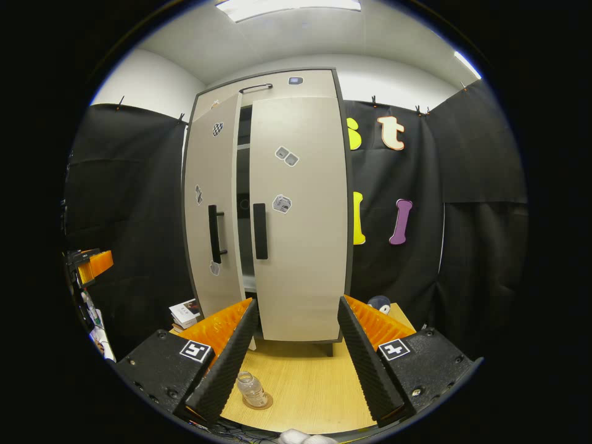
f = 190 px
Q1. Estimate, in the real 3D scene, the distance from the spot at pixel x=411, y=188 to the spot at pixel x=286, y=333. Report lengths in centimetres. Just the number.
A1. 106.8

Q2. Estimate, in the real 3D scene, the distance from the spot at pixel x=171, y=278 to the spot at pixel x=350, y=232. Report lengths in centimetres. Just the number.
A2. 86.2

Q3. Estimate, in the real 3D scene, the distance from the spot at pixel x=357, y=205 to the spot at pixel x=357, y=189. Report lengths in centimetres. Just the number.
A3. 10.4

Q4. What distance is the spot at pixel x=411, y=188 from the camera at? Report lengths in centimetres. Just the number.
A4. 94.0

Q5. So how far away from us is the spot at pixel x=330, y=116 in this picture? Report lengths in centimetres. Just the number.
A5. 42.4

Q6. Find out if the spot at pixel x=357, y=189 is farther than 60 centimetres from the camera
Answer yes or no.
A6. Yes.

